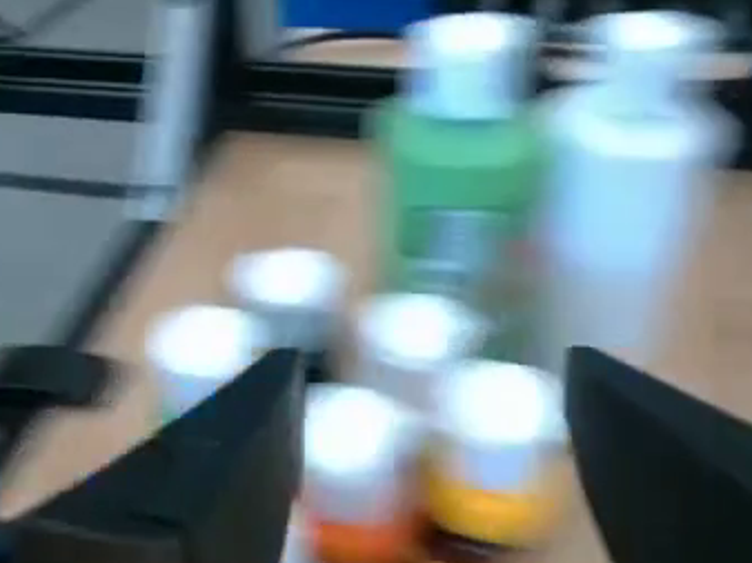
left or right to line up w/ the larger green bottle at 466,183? right
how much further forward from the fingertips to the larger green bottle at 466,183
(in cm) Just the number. 10.5
